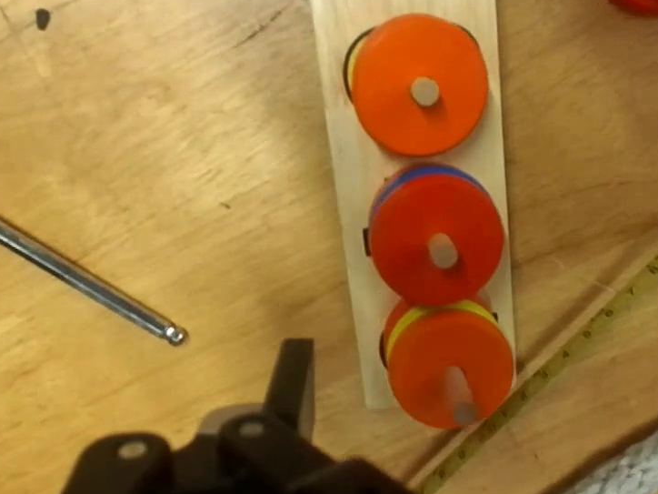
What's the grasp width for the orange disc at x=416, y=73, in inches?
1.4

